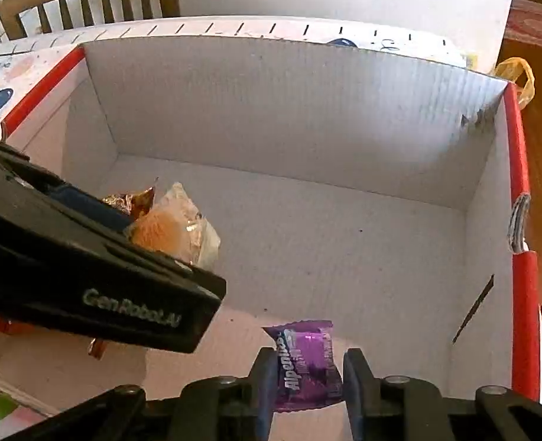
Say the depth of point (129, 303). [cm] 10.3
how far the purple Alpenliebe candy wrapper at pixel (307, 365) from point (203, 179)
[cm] 20.4
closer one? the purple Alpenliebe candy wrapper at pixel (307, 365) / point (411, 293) purple Alpenliebe candy wrapper at pixel (307, 365)
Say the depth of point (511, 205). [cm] 15.6
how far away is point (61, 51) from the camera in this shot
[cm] 49.7
